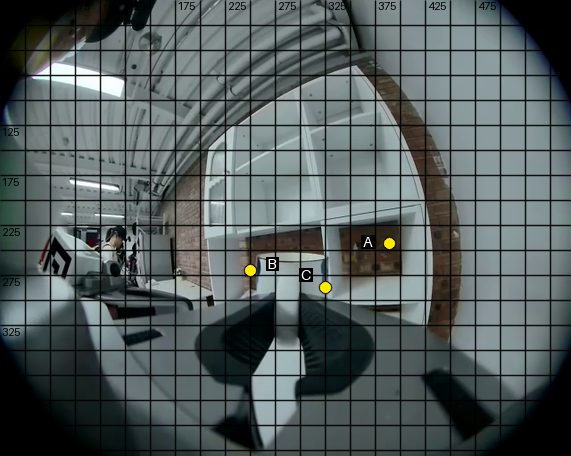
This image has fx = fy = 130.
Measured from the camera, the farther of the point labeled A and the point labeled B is the point labeled B.
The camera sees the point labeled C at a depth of 12.1 centimeters.
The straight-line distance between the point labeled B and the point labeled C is 96.7 centimeters.
